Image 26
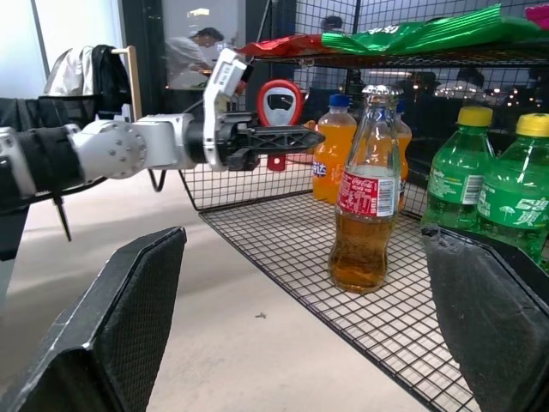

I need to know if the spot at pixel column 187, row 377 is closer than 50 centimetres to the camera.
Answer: Yes
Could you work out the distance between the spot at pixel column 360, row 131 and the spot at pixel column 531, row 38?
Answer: 12.6 centimetres
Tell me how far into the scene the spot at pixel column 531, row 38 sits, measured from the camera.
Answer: 19.0 centimetres
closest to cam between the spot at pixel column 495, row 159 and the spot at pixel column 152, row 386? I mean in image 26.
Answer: The spot at pixel column 152, row 386
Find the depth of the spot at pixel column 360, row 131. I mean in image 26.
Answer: 29.0 centimetres
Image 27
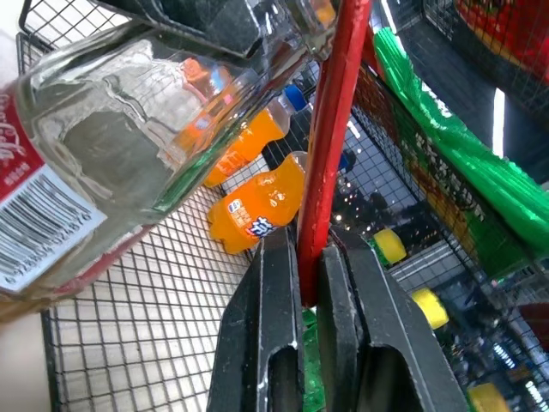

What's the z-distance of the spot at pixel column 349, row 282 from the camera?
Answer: 7.0 centimetres
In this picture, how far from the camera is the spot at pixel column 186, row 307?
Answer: 23.7 centimetres
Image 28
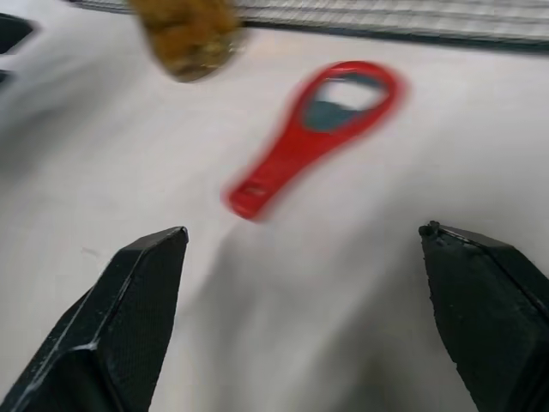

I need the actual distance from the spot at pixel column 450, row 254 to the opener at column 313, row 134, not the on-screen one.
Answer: 7.6 centimetres
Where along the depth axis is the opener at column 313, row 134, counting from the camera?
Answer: 13.9 centimetres
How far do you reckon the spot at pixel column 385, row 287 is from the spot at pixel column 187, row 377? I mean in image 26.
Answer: 19.1 centimetres
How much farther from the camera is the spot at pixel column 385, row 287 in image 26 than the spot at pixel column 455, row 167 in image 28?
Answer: 20.5 centimetres
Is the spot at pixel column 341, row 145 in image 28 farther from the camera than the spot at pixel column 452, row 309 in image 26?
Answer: Yes
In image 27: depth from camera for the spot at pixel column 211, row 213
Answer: 35.4 centimetres
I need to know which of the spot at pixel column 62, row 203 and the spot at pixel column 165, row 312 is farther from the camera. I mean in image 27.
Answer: The spot at pixel column 165, row 312
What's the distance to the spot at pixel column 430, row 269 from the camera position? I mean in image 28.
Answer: 9.2 centimetres
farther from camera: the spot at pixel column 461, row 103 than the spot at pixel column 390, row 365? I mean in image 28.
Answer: Yes
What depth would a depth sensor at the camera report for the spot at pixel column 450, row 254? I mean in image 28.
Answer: 8.1 centimetres
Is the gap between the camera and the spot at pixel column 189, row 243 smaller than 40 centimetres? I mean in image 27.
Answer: Yes
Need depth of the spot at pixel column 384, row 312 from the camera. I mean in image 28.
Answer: 9.3 centimetres
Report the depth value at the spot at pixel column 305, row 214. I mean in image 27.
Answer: 7.7 centimetres
